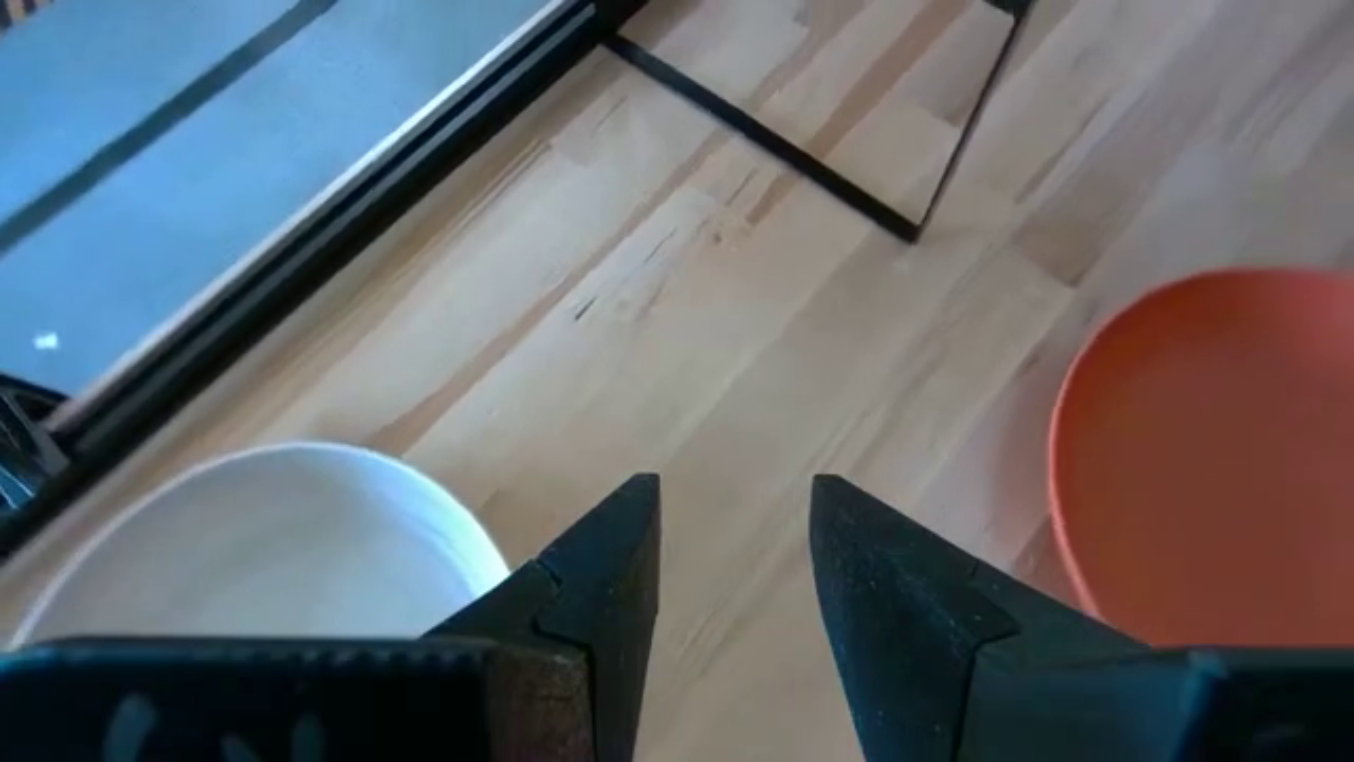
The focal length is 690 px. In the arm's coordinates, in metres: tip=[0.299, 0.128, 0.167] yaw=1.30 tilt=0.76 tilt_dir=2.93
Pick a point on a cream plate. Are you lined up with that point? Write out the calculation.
Cream plate: at (233, 553)
Where the gripper would land, going straight down: (732, 610)
Error right in the picture ~ -0.211 m
Error up in the picture ~ 0.023 m
Picture right, in the arm's axes = (cos(yaw), sin(yaw)) = (cos(1.30), sin(1.30)) = (0.267, 0.964)
Picture up, in the arm's axes = (-sin(yaw), cos(yaw)) = (-0.964, 0.267)
Move = error right * picture right + error up * picture up = -0.211 * (0.267, 0.964) + 0.023 * (-0.964, 0.267) = (-0.079, -0.197) m
Goal = tip + move = (0.299, 0.128) + (-0.079, -0.197) = (0.220, -0.069) m
Distance to move = sqrt((-0.079)**2 + (-0.197)**2) = 0.212 m
Lined up (within 0.02 m)? 0.212 >= 0.02, so no
